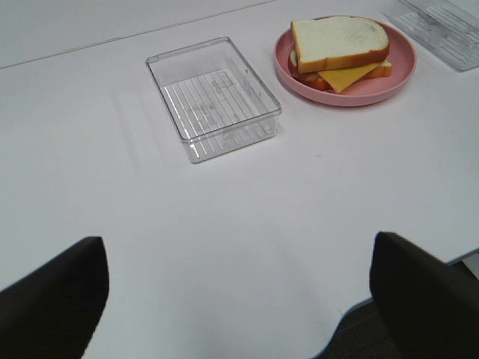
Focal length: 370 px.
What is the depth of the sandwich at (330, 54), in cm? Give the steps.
Actual size ~ 14.1 cm
Endpoints: (290, 54), (388, 54)
Apparent size = 388 - 290 = 98 px
Depth = focal length * actual size / apparent size = 370 * 14.1 / 98 = 53.2 cm
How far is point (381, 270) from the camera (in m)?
0.114
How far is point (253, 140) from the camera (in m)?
0.487
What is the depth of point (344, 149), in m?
0.476
